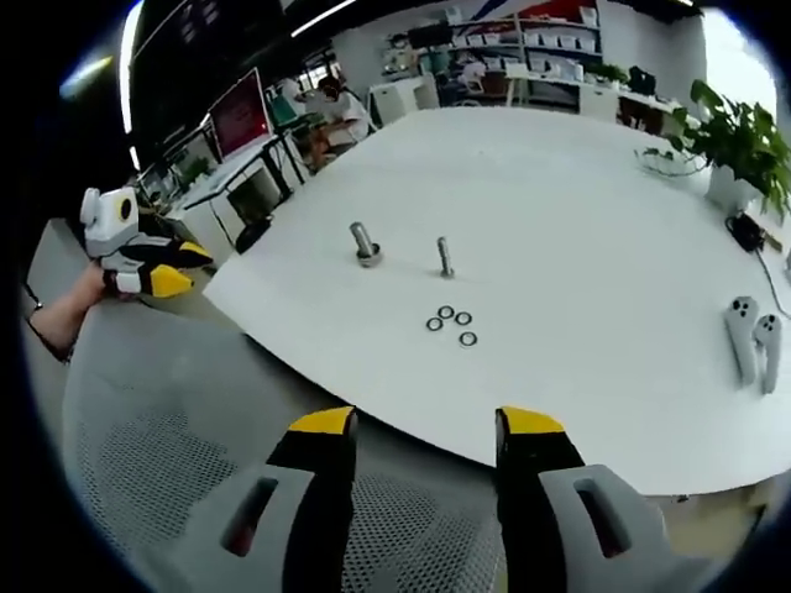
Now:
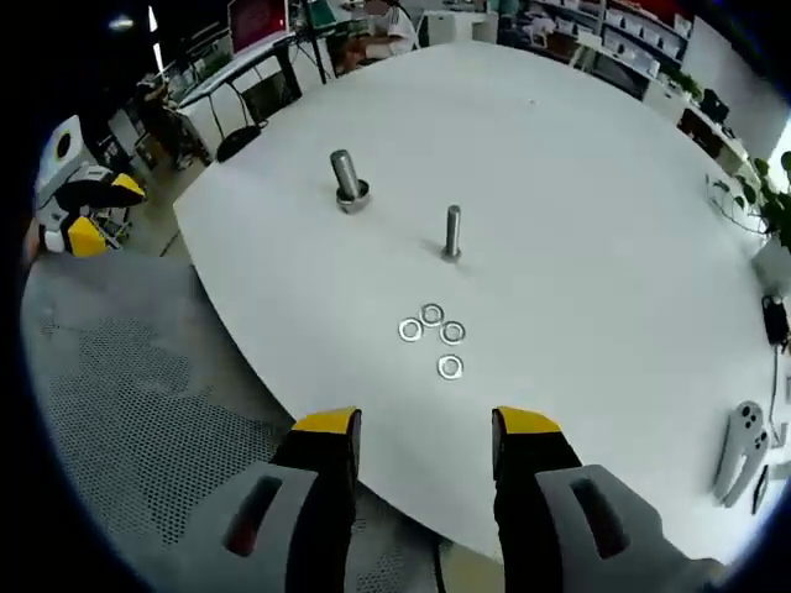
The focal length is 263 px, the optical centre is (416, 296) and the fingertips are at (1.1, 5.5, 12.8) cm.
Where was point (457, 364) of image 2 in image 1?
[472, 337]
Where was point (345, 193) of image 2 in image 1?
[363, 253]
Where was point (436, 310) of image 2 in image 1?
[448, 309]
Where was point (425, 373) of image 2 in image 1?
[450, 347]
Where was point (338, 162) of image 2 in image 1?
[356, 231]
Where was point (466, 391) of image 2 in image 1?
[483, 353]
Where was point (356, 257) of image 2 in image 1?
[383, 292]
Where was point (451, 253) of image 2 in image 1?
[447, 273]
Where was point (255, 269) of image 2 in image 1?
[305, 319]
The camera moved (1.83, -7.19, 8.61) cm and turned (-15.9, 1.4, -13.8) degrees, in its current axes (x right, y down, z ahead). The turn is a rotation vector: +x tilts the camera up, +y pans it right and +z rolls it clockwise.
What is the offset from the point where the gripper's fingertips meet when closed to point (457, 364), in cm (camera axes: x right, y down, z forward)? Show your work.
In image 1: (472, 337)
Lens distortion: small
With the camera's turn undone = (472, 337) rotated by (15.9, -1.4, 13.8) degrees = (462, 275)
Parallax in y = 275 - 364 = -89 px
Pixels from centre = 275 - 296 = -21 px
Depth = (focal length * move down - pixels from centre * move ahead) / parallax = (263 * (-7.19) - (-21) * 8.61) / (-89) = (-1890.97 - (-180.81)) / (-89) = -1710.16 / (-89) = 19.2 cm
Right of the camera: about 3.2 cm
Down from the camera: about 5.2 cm
Offset = (right, down, depth) - fingertips = (3.2, 5.2, 19.2) - (1.1, 5.5, 12.8) = (2.1, -0.3, 6.4) cm
Would the fingertips close on that exact spot? no
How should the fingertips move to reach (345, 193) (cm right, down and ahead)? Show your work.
In image 1: (363, 253)
Lens distortion: too large to triangulate
Depth by eye: about 24.5 cm
Right of the camera: about -7.2 cm
Down from the camera: about -10.4 cm
Offset = (right, down, depth) - fingertips = (-7.2, -10.4, 24.5) - (1.1, 5.5, 12.8) = (-8.3, -15.9, 11.7) cm
Would the fingertips close on that exact spot? no
